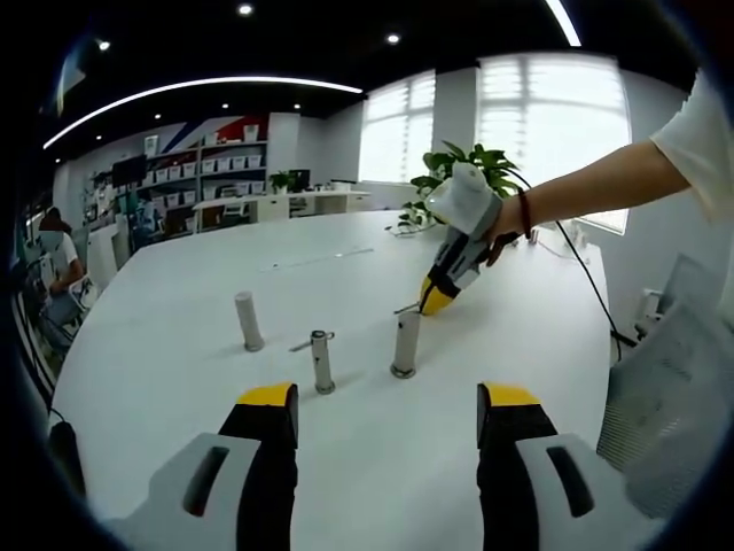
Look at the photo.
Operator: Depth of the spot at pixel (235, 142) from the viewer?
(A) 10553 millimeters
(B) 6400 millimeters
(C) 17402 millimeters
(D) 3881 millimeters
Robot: D
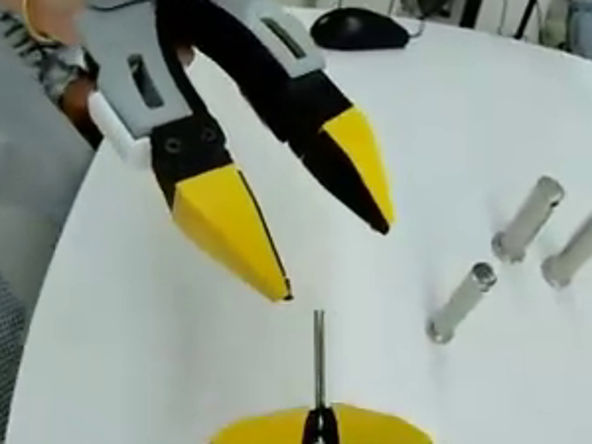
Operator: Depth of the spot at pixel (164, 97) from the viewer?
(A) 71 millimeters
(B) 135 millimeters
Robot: B
